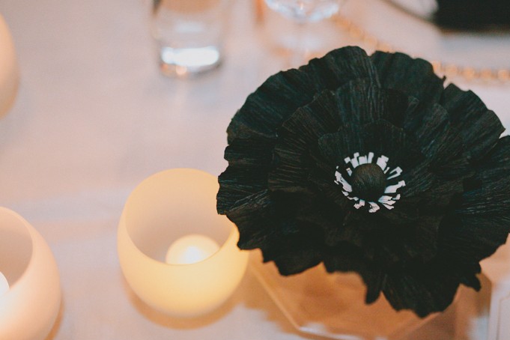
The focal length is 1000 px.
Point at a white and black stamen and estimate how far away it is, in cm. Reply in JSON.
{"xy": [370, 181], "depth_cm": 52.8}
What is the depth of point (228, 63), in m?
0.738
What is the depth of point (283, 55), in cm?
74.3
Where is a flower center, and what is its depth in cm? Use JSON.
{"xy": [368, 182], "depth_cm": 52.8}
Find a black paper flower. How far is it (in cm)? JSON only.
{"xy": [372, 175], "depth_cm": 52.9}
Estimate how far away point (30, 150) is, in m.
0.680
